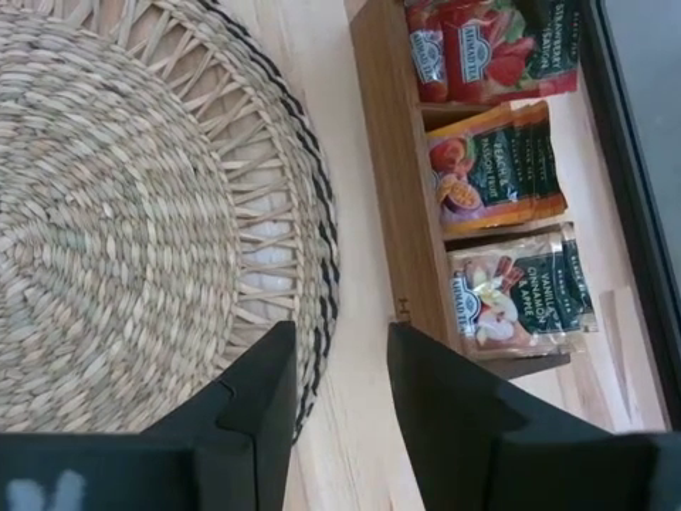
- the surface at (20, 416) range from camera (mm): 196
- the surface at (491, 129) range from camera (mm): 277
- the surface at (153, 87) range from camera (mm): 247
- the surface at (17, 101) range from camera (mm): 215
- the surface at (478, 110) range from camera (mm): 284
